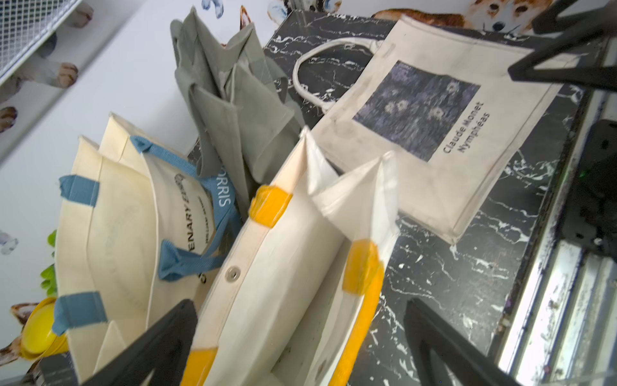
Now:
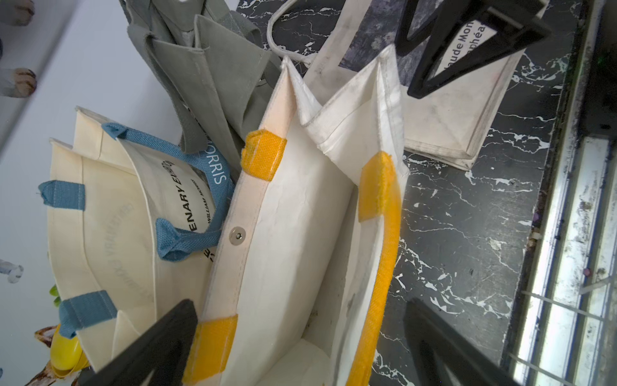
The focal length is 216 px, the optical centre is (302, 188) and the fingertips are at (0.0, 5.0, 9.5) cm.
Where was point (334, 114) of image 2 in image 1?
[337, 189]
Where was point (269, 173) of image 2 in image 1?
[272, 221]
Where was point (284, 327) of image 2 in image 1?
[257, 363]
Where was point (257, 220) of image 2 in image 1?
[253, 261]
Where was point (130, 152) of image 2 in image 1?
[149, 164]
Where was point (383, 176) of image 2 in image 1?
[367, 262]
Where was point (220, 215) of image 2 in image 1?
[218, 239]
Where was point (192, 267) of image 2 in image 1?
[185, 288]
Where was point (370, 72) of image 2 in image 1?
[373, 165]
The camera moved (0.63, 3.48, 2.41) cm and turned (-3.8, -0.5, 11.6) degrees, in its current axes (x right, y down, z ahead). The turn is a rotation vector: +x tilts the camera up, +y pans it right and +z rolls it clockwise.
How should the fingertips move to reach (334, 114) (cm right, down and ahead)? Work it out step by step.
In image 1: (337, 189)
Lens distortion: small, but non-square pixels can throw off triangulation
Depth by eye ≈ 16.3 cm
Right of the camera ≈ 2.4 cm
Down from the camera ≈ -5.3 cm
Offset = (right, down, depth) - fingertips = (2.4, -5.3, 16.3) - (0.0, 5.0, 9.5) = (2.4, -10.3, 6.8) cm
Between the fingers? no
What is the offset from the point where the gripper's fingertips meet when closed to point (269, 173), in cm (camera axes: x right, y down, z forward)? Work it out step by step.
In image 1: (272, 221)
Lens distortion: small, but non-square pixels can throw off triangulation
Depth by eye ≈ 18.2 cm
Right of the camera = (x - centre x) * depth / focal length = (269 - 302) * 18.2 / 216 = -2.8 cm
Down from the camera = (y - centre y) * depth / focal length = (173 - 188) * 18.2 / 216 = -1.3 cm
Offset = (right, down, depth) - fingertips = (-2.8, -1.3, 18.2) - (0.0, 5.0, 9.5) = (-2.8, -6.3, 8.7) cm
Between the fingers? no
